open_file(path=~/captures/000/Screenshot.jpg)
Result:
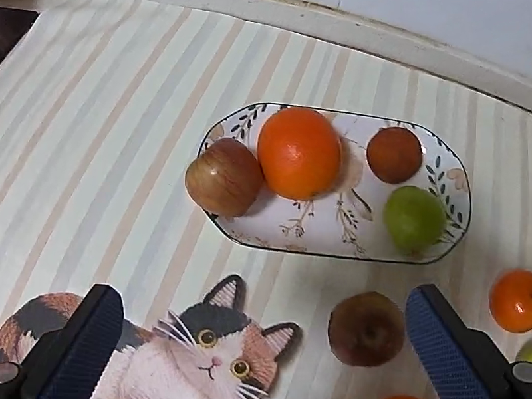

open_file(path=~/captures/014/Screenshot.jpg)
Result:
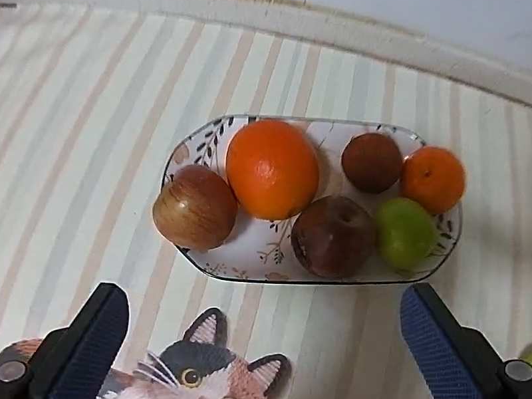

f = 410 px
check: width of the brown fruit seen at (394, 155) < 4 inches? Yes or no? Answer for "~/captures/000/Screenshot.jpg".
yes

